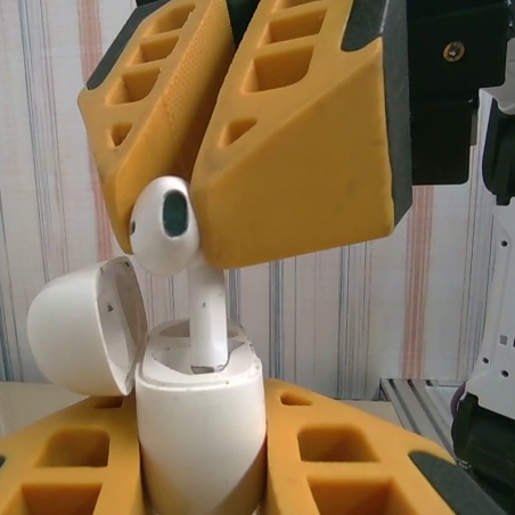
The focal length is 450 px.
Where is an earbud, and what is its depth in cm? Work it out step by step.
Position in the image: (163, 225)
Edge pixels: (164, 177), (164, 275)
Size in pixels = 275 - 177 = 98 px
True size ≈ 1.5 cm
Distance = focal length · true size / size in pixels = 450 · 1.5 / 98 = 6.9 cm
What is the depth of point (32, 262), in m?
0.83
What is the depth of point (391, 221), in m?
0.08
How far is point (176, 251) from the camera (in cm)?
6.7
